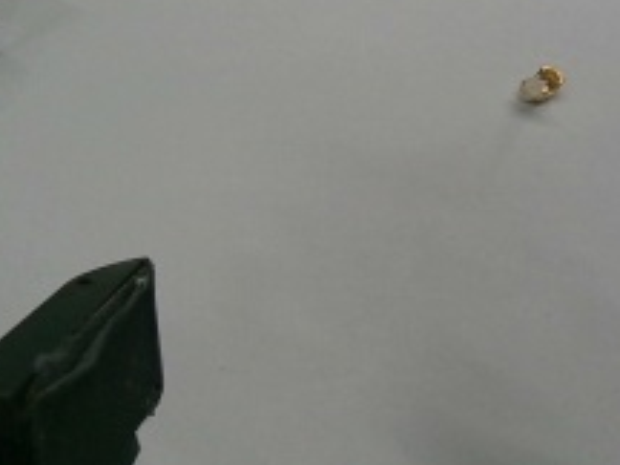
Q1. Tell me how far it is between the point at <391, 291> and the point at <130, 365>. In mm, please. Use a full sentence.
A1. Measured in 3D, the distance from the point at <391, 291> to the point at <130, 365> is 96 millimeters.

Q2. Tell me how far it is between the point at <348, 397> and the point at <446, 139>. In mm, please. Use a full sentence.
A2. Measured in 3D, the distance from the point at <348, 397> to the point at <446, 139> is 90 millimeters.

Q3. Tell me how far it is between the point at <144, 348> and the point at <150, 190>. In mm, please. Use a full sentence.
A3. Measured in 3D, the distance from the point at <144, 348> to the point at <150, 190> is 123 millimeters.

Q4. Distance from camera: which is greater, the point at <144, 348> or the point at <446, 139>? Use a full sentence.
A4. Between the point at <144, 348> and the point at <446, 139>, the greater distance from the camera belongs to the point at <446, 139>.

Q5. What distance separates the point at <391, 291> from the camera? In mm, please. Use a full sentence.
A5. The picture puts the point at <391, 291> at a depth of 168 millimeters.

Q6. How far away from the viewer does the point at <130, 365> sit? In mm, please. Use a full sentence.
A6. The point at <130, 365> sits 83 millimeters from the camera.

